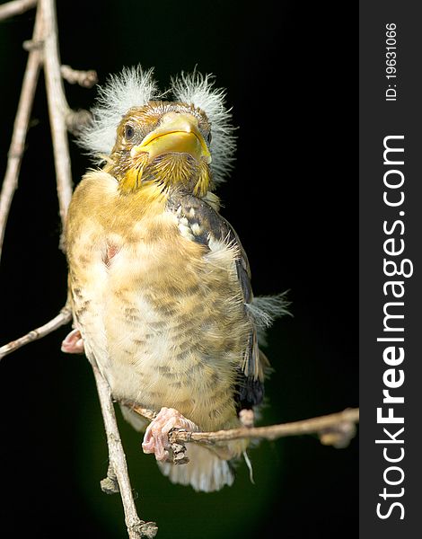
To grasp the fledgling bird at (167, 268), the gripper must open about 0.044 m.
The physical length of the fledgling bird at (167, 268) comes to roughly 0.105 m.
